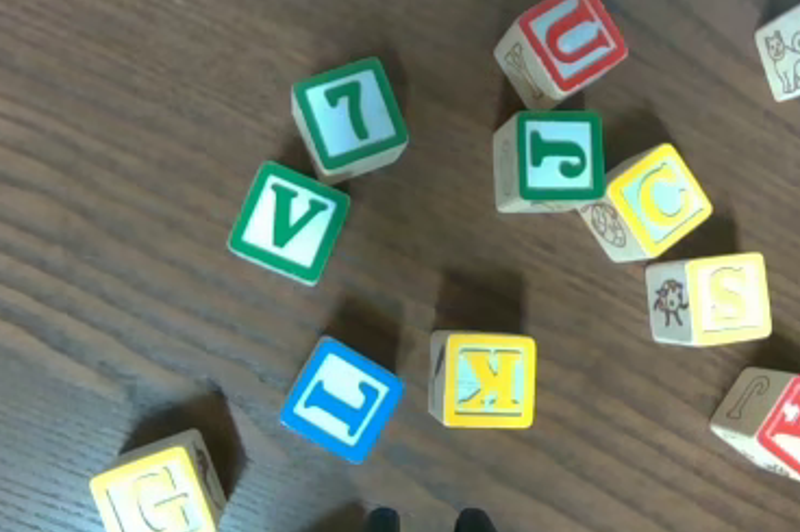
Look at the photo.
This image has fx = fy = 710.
After rotating the picture half a turn, is the green-framed cube at (351,122) on the left or right of the block at (561,46)?
(A) right
(B) left
A
If a finger tracing straight across the picture must touch the block at (561,46) before the green-framed cube at (351,122), does it start from the left or right?
(A) left
(B) right
B
